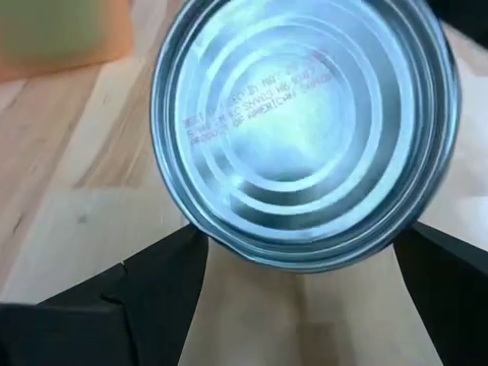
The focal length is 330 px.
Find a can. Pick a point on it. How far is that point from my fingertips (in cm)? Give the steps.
Where the fingertips would meet: at (309, 237), depth ≈ 10.9 cm
Can: at (353, 151), depth ≈ 9.7 cm
Ahead = object depth - fingertip depth = 9.7 - 10.9 = -1.2 cm
Right of the fingertips ≈ 1.2 cm
Down from the fingertips ≈ -2.7 cm
Total distance = √(ahead² + right² + down²) = √((-1.2)² + 1.2² + (-2.7)²) = 3.2 cm
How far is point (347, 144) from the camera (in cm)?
9.8
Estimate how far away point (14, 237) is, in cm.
13.6
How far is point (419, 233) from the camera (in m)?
0.09
